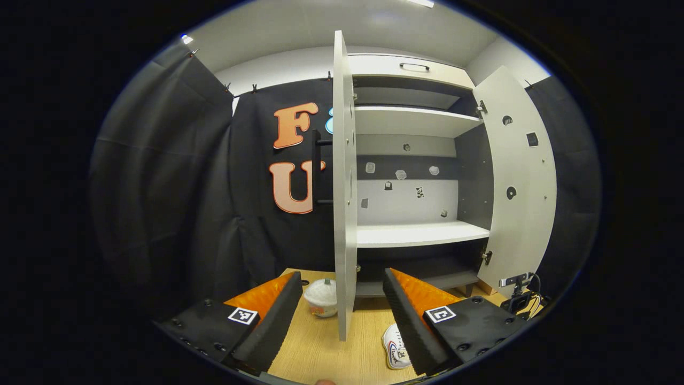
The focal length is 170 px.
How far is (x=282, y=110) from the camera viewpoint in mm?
908

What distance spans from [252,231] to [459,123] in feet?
3.901

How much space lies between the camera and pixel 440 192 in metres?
0.707

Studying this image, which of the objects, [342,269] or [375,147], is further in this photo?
[375,147]

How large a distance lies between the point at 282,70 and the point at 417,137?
4.032 ft

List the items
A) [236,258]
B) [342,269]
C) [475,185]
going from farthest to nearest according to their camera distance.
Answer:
[236,258] → [475,185] → [342,269]

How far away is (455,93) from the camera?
51.4 centimetres

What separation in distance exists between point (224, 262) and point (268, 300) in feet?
2.965

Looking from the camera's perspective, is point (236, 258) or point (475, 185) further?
point (236, 258)

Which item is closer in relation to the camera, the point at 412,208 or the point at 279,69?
the point at 412,208

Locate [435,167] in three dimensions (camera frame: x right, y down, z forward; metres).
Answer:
(0.433, -0.138, 0.709)

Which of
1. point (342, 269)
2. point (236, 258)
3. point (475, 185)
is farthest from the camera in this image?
point (236, 258)

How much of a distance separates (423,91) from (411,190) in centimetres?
51.7

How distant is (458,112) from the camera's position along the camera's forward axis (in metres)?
0.588

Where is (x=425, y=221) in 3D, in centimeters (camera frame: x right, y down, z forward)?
(37.3, 14.7, 70.1)

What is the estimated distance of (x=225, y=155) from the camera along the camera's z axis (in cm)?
88.3

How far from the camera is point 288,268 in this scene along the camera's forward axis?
870mm

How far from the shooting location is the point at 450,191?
70.2 centimetres

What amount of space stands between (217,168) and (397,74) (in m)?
1.082

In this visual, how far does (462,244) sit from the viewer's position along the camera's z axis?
606mm

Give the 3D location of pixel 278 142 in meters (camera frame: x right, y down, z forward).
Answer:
(-0.372, -0.334, 0.907)

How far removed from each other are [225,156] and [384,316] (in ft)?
4.074

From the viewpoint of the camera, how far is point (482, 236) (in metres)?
0.408
